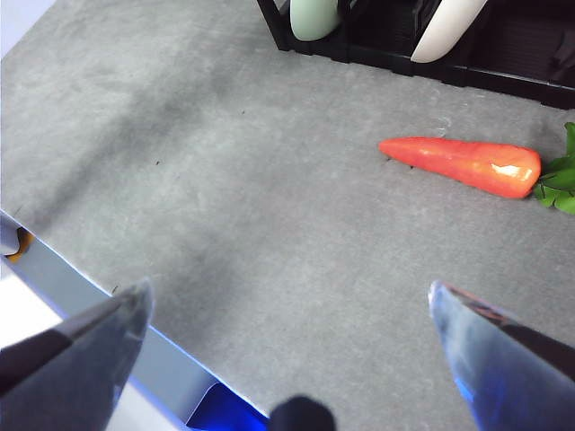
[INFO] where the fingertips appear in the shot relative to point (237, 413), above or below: Above.
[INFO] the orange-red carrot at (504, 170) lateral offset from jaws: 17 centimetres to the right.
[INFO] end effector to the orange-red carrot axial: 19 centimetres.
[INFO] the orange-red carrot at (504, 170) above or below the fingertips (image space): Above.
